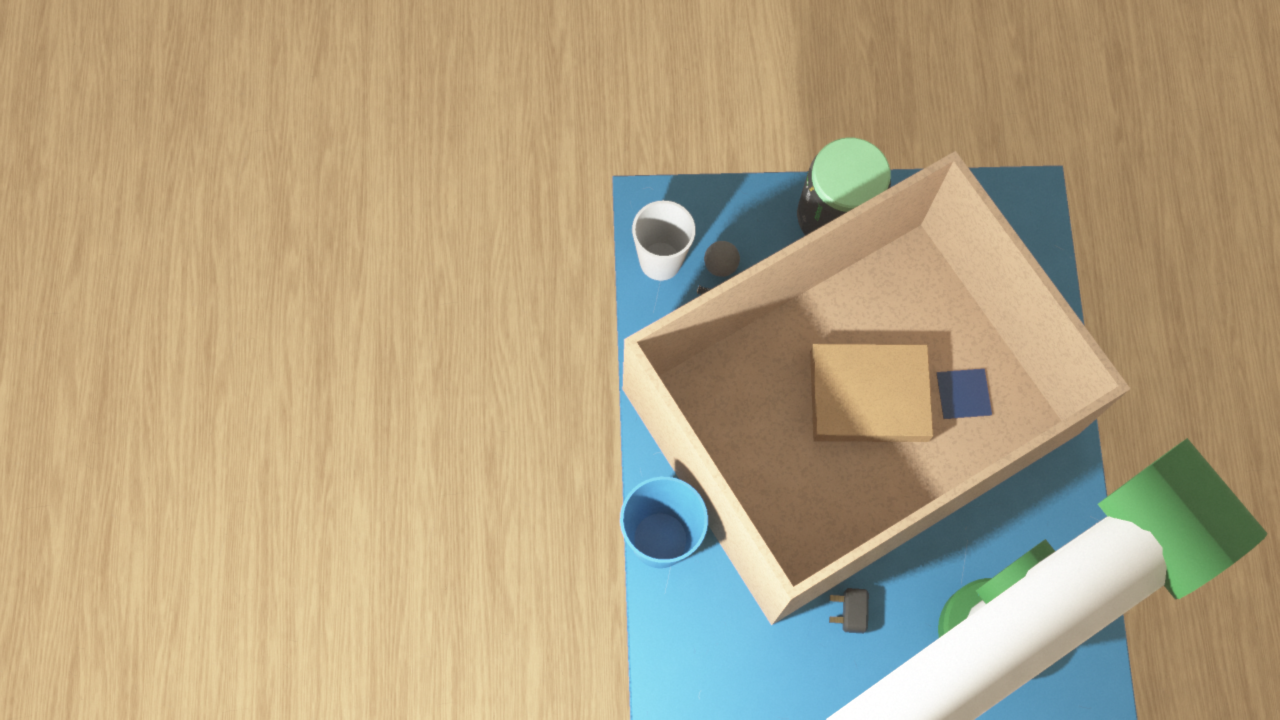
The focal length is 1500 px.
Seen from the camera, which is farther off, the plug at pixel (852, 610) or the surface at (1101, 540)? Use a full sentence. Answer: Seen from the camera, of the plug at pixel (852, 610) and the surface at (1101, 540) the further one is the plug at pixel (852, 610).
Seen from the camera, which is farther off, the surface at (1142, 239) or the ball at pixel (721, 258)? Use a full sentence. Answer: Seen from the camera, of the surface at (1142, 239) and the ball at pixel (721, 258) the further one is the surface at (1142, 239).
Seen from the camera, which is farther off, the surface at (1134, 615) or the surface at (682, 687)? Use a full sentence. Answer: Seen from the camera, of the surface at (1134, 615) and the surface at (682, 687) the further one is the surface at (1134, 615).
Seen from the camera, which is farther off, the surface at (735, 597) or the surface at (17, 462)? Use a full sentence. Answer: Seen from the camera, of the surface at (735, 597) and the surface at (17, 462) the further one is the surface at (17, 462).
i need the depth for the tile at pixel (964, 393)
Use a full sentence. Answer: Looking through the camera, the tile at pixel (964, 393) is about 5.4 ft away.
Depth comparison between the surface at (1035, 622) and the jar at pixel (841, 181): which is farther? Use a full sentence. Answer: For the surface at (1035, 622) versus the jar at pixel (841, 181), the deeper object is the jar at pixel (841, 181).
If you stretched a string from the jar at pixel (841, 181) straight to the tile at pixel (964, 393), how long would it be? Use a full sentence. Answer: Measured in 3D, the distance from the jar at pixel (841, 181) to the tile at pixel (964, 393) is 0.9 ft.
